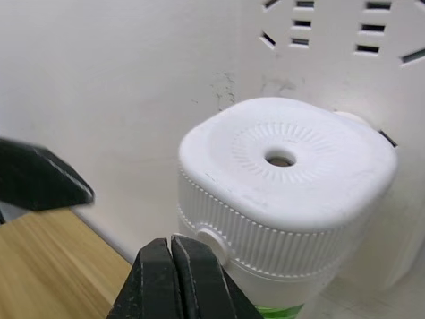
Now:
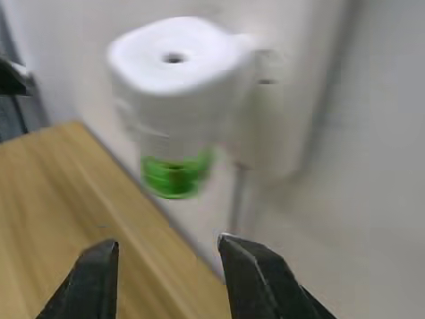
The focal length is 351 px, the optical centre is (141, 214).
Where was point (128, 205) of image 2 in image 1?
hidden
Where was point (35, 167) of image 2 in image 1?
[18, 261]
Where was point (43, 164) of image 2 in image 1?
[27, 256]
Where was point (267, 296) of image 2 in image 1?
on the gripper
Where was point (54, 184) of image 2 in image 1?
[42, 279]
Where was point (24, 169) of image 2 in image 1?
[6, 265]
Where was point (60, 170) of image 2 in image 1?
[47, 262]
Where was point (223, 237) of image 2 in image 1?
on the gripper
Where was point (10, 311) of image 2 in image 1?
out of view
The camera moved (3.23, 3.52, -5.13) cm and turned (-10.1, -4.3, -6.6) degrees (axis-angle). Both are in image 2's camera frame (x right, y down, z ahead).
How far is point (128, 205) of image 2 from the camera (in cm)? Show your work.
Same point in image 1: hidden, so can't triangulate
Estimated depth ≈ 47.2 cm
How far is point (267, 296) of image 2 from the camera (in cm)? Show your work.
Same point in image 1: it moves with the camera, so can't triangulate
Estimated depth ≈ 6.9 cm
